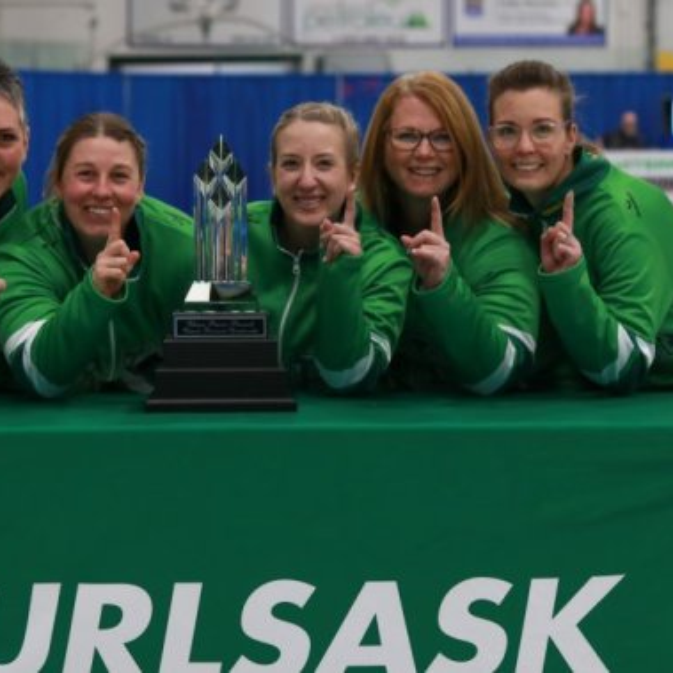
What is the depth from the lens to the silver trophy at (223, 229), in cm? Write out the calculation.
Opposite edges: (224, 136), (215, 299)
Physical span parallel to the image plane: about 31.4 cm
Span in pixels = sqrt((224 - 215)^2 + (299 - 136)^2) = 163 px
Focal length: about 1770 px
Depth = focal length * physical span / span in pixels = 1770 * 31.4 / 163 = 341.0 cm
